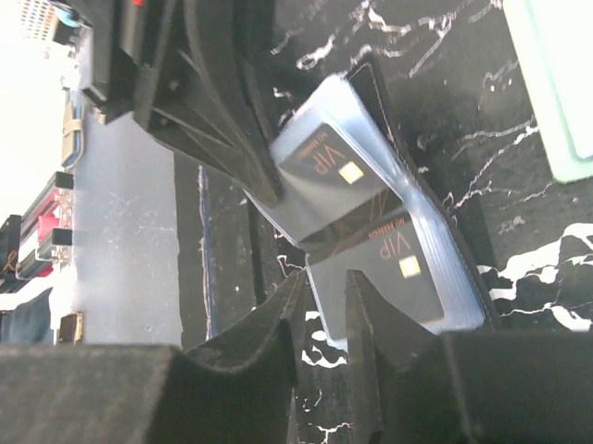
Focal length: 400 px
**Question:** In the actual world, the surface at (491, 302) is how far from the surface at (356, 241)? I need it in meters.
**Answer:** 0.07 m

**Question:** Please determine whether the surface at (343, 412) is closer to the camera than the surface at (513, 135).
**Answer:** no

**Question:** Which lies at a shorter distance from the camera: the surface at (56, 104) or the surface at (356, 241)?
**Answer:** the surface at (356, 241)

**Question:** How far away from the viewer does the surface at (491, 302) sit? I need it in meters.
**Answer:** 0.19 m

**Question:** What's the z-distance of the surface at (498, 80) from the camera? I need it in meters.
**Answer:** 0.20 m

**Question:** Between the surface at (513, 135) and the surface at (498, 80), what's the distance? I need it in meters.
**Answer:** 0.03 m

